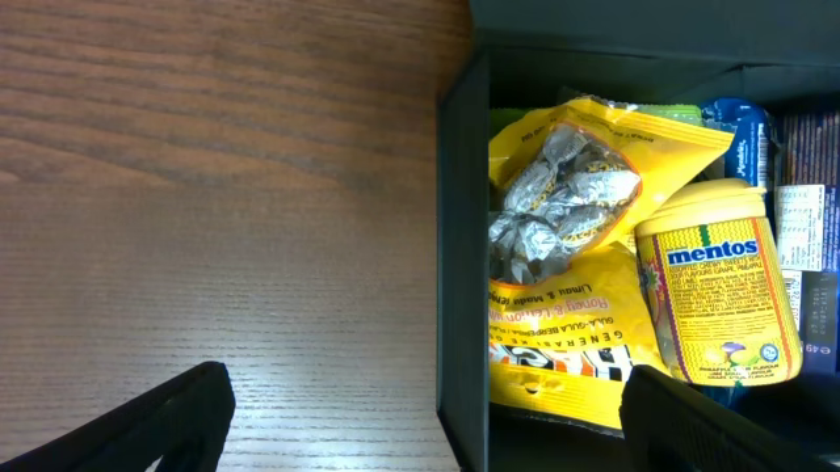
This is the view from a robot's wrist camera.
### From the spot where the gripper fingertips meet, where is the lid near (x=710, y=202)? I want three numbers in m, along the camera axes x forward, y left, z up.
[0.097, -0.131, 0.049]

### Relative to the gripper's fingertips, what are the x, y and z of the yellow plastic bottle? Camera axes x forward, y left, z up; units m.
[0.090, -0.134, -0.011]

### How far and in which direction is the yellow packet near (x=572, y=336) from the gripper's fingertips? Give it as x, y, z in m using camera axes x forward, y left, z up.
[0.084, -0.064, -0.008]

